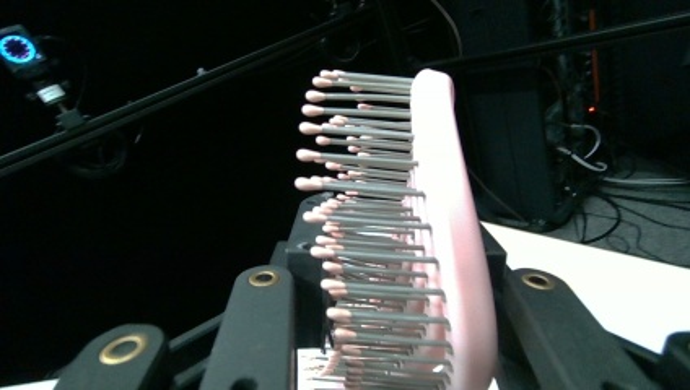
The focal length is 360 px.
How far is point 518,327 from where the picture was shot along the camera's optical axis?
0.208 feet

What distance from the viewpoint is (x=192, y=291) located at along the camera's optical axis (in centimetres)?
105.7

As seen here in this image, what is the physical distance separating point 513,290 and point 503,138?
1356 mm

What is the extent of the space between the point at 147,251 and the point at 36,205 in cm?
26.6

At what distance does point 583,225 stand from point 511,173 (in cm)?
34.5

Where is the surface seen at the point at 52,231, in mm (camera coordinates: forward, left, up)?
(849, 705, -89)

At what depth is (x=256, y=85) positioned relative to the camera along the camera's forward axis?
104.8cm

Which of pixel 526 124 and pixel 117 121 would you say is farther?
pixel 526 124

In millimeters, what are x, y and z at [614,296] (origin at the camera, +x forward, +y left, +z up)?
(353, -271, -103)

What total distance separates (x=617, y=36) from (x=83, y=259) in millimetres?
1425

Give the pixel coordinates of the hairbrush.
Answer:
(443, 244)

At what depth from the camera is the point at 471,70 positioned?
1.152m

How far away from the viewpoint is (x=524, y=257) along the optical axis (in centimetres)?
43.5

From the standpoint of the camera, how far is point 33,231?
82.7 cm

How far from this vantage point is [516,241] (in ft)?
1.528

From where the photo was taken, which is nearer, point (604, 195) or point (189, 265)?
point (189, 265)

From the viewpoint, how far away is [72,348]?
0.907 m

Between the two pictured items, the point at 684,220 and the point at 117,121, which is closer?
the point at 117,121
